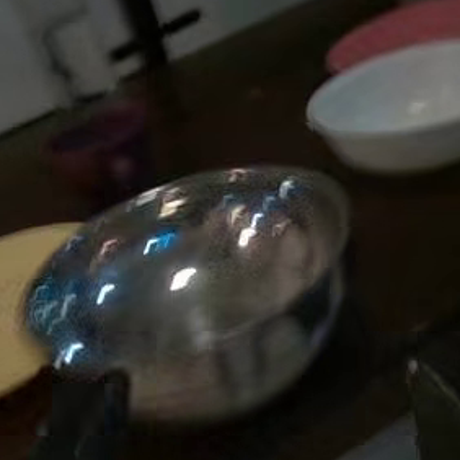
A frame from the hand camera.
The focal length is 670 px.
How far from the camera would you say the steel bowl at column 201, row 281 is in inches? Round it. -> Roughly 15 in
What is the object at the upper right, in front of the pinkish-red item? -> A white bowl
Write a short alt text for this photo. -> A blurry view of a shiny metal bowl on a dark surface, with other colourful dishes around it.
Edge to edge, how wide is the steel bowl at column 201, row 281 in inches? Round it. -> Roughly 7 in
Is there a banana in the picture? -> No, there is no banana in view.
